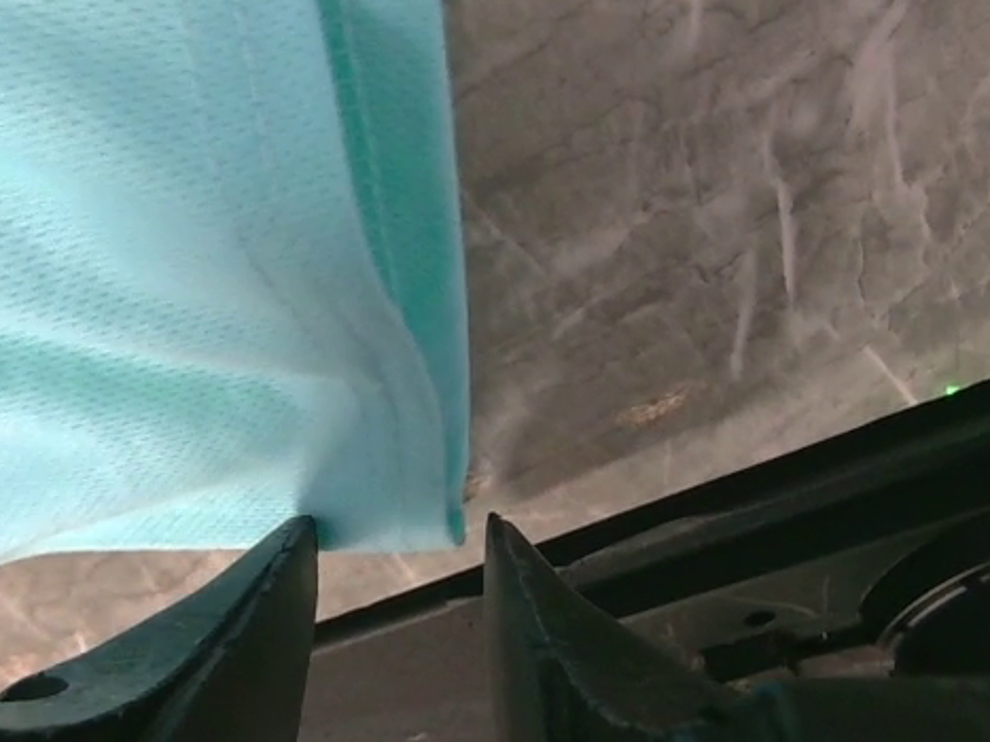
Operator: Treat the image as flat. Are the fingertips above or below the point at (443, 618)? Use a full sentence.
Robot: In the image, the fingertips are above the point at (443, 618).
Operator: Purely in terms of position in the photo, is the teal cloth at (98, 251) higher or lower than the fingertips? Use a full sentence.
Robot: In the photo, the teal cloth at (98, 251) appears higher than the fingertips.
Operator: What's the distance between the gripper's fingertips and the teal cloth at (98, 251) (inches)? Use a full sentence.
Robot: The Euclidean distance from the gripper fingertips to the teal cloth at (98, 251) is 2.8 inches.
